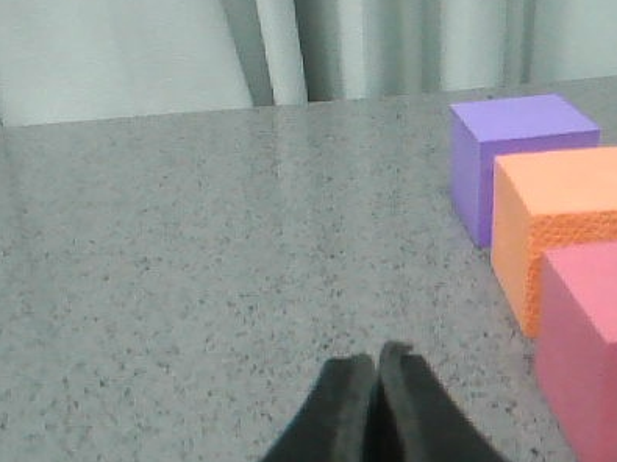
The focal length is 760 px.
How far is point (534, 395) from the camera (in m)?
0.289
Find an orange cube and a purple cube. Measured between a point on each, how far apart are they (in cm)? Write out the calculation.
Orange cube: pixel (567, 197), depth ≈ 30.5 cm
Purple cube: pixel (539, 122), depth ≈ 38.7 cm
Gap across the image ≈ 4.2 cm
Depth gap = 38.7 - 30.5 = 8.2 cm
Distance = sqrt(gap across the image^2 + depth gap^2) = sqrt(4.2^2 + 8.2^2) = 9.2 cm
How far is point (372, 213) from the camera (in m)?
0.438
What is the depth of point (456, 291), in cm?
35.7
